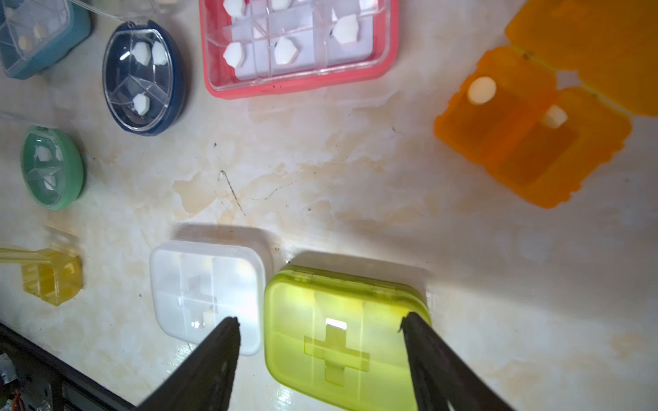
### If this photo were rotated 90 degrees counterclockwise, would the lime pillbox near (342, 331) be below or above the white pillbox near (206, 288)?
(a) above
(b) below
a

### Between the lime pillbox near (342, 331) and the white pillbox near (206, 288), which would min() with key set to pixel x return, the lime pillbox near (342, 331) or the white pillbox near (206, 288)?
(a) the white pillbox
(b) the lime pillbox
a

